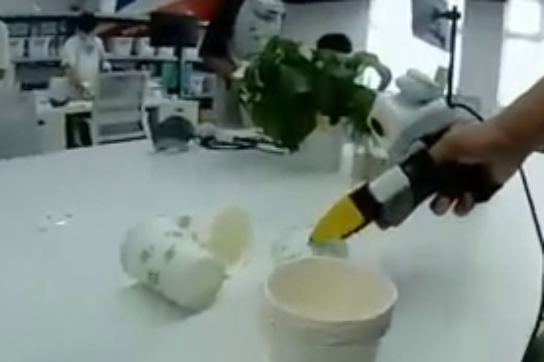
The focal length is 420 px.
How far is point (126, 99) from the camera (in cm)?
281.6
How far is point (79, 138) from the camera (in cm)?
267.3
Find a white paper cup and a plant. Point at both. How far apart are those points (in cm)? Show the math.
White paper cup: pixel (163, 254), depth ≈ 34.7 cm
Plant: pixel (295, 87), depth ≈ 82.8 cm
Offset across the image ≈ 30.2 cm
Depth offset = 82.8 − 34.7 = 48.1 cm
Total distance = √(offset across the image² + depth offset²) = √(30.2² + 48.1²) = 56.8 cm
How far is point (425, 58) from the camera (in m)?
5.31
